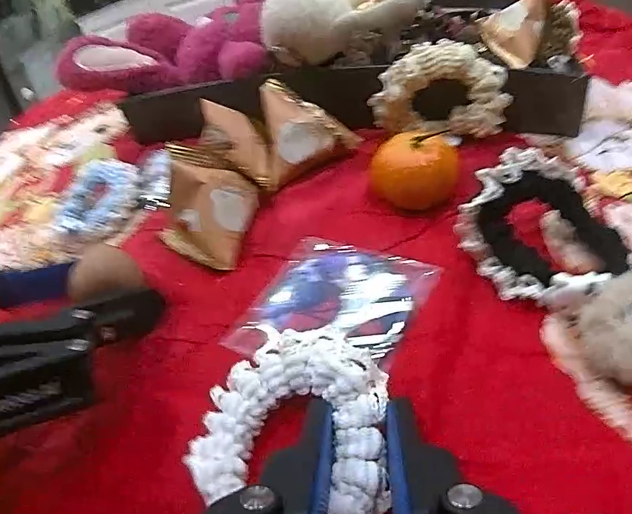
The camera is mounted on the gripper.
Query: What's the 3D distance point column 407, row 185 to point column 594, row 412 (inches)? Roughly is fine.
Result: 5 in.
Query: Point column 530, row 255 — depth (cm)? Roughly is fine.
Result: 15 cm.
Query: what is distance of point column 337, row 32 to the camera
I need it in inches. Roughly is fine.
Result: 9 in.
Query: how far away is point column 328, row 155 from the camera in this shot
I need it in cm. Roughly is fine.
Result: 23 cm.
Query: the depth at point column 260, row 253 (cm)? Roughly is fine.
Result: 20 cm.
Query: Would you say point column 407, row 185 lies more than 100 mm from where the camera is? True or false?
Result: True.
